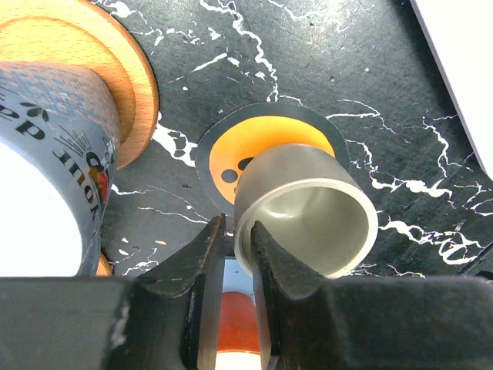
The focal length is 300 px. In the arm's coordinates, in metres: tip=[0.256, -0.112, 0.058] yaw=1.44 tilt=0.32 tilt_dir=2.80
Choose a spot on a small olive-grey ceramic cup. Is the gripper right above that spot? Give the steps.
Small olive-grey ceramic cup: pixel (308, 208)
Where the gripper would land: (237, 225)
Error right in the image ≈ 0.045 m
Error up in the image ≈ -0.011 m (measured in the arm's xy plane; from this camera angle, the point appears above the landing spot)
Image right, in the arm's axes = (cos(yaw), sin(yaw)) = (cos(1.44), sin(1.44)) = (0.130, 0.991)
Image up, in the arm's axes = (-sin(yaw), cos(yaw)) = (-0.991, 0.130)
Move = error right × image right + error up × image up = 0.045 × (0.130, 0.991) + (-0.011) × (-0.991, 0.130) = (0.017, 0.043) m
Target = tip + move = (0.256, -0.112) + (0.017, 0.043) = (0.273, -0.069) m
Distance to move = √(0.017² + 0.043²) = 0.046 m
Lined up (within 0.02 m)? 0.046 ≥ 0.02, so no
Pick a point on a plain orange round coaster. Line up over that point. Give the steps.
Plain orange round coaster: pixel (92, 62)
Where the gripper would land: (237, 225)
Error right in the image ≈ -0.065 m
Error up in the image ≈ 0.070 m
Image right, in the arm's axes = (cos(yaw), sin(yaw)) = (cos(1.44), sin(1.44)) = (0.130, 0.991)
Image up, in the arm's axes = (-sin(yaw), cos(yaw)) = (-0.991, 0.130)
Move = error right × image right + error up × image up = -0.065 × (0.130, 0.991) + 0.070 × (-0.991, 0.130) = (-0.078, -0.055) m
Target = tip + move = (0.256, -0.112) + (-0.078, -0.055) = (0.178, -0.167) m
Distance to move = √((-0.078)² + (-0.055)²) = 0.095 m
Lined up before the move (within 0.02 m)? 0.095 ≥ 0.02, so no
